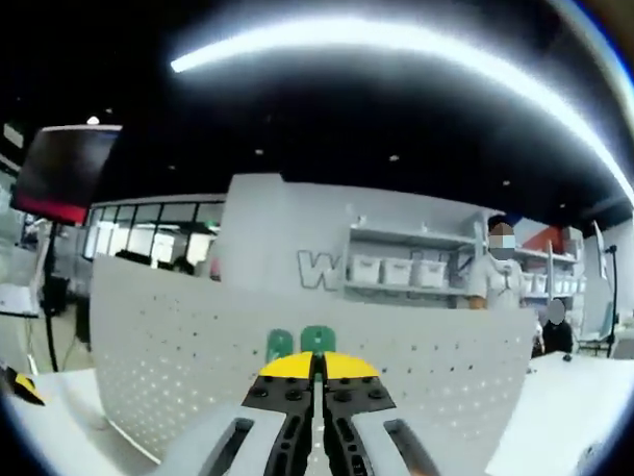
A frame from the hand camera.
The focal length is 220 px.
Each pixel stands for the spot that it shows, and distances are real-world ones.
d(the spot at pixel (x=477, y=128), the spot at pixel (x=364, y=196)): 1749 millimeters.
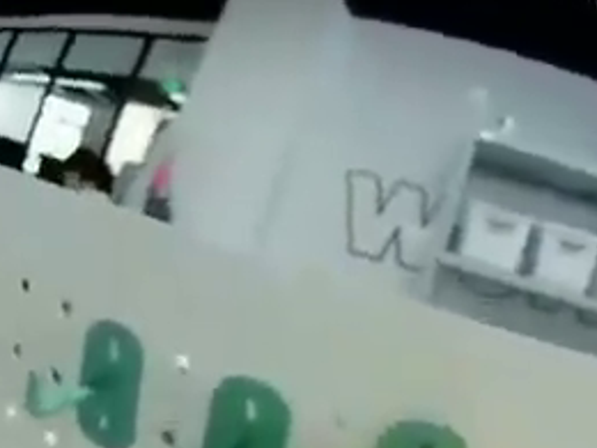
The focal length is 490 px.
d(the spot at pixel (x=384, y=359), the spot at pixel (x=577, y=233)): 2029 millimeters.
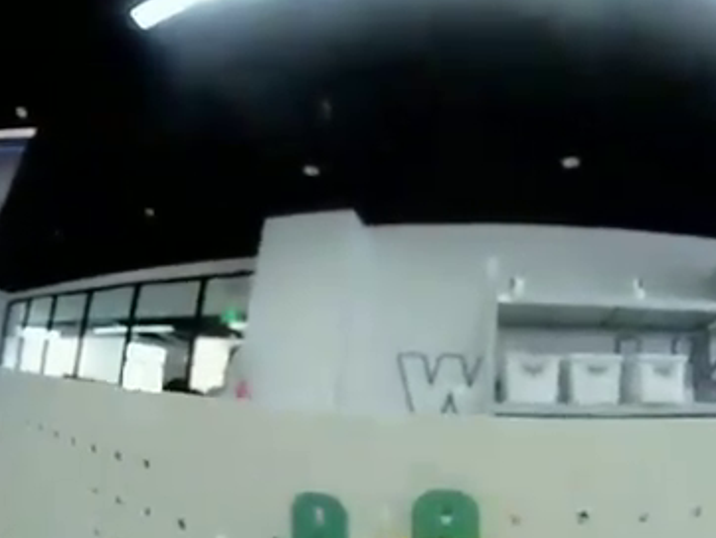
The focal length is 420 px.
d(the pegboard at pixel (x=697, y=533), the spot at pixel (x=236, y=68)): 2591 millimeters.
